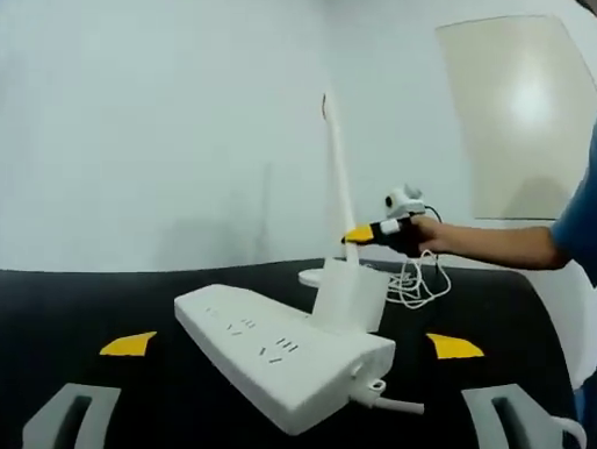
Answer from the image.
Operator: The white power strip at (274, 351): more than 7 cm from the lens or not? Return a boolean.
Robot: true
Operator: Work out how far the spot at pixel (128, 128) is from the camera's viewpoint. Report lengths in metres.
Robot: It's about 0.437 m away.
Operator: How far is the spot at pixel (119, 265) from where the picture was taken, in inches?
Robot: I'd say 17.2 in.
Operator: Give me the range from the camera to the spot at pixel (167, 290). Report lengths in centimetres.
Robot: It's 34.4 cm away.
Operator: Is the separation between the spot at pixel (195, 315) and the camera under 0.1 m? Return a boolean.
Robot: false
